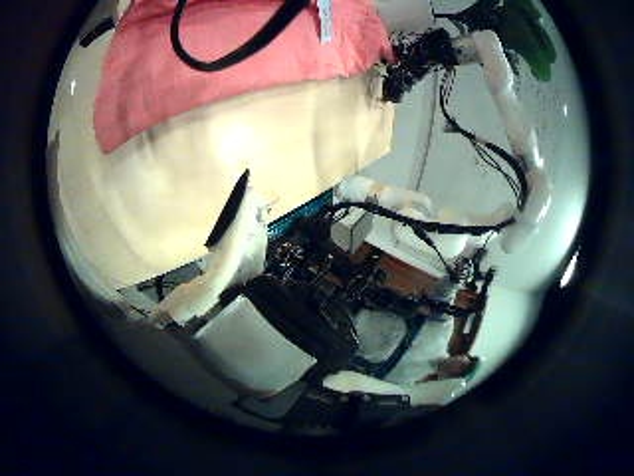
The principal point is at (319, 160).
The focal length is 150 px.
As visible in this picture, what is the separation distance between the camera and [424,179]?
1.055 m

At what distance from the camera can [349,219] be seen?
126.1 centimetres

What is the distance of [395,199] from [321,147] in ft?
0.878

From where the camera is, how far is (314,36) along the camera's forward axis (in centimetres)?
23.4

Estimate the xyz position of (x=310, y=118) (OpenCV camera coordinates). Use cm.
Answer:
(-2.0, -9.3, 32.0)

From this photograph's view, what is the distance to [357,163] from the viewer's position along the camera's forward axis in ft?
1.722

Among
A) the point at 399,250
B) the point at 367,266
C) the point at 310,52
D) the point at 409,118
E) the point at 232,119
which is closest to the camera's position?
the point at 232,119

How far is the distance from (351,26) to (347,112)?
0.230 metres

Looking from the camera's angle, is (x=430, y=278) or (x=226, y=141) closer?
(x=226, y=141)

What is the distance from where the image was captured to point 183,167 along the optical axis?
0.549 feet

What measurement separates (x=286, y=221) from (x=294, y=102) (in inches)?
12.59

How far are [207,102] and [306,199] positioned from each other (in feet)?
0.996

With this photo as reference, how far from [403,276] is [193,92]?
1.950 meters

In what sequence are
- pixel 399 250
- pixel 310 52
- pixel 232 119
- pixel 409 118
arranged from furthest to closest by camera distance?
pixel 399 250, pixel 409 118, pixel 310 52, pixel 232 119

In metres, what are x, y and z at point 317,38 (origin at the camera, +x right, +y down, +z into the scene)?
(-0.003, -0.240, 0.243)

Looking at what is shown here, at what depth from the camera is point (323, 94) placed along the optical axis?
0.329m

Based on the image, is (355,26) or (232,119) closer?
(232,119)

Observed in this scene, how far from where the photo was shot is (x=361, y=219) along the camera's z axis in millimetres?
1267

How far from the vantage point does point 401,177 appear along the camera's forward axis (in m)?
1.215

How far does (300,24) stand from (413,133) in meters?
1.133

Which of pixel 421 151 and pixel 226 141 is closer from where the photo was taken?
pixel 226 141

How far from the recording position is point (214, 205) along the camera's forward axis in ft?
0.707

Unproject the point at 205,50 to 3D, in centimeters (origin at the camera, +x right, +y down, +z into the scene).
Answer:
(-12.5, -12.0, 11.1)
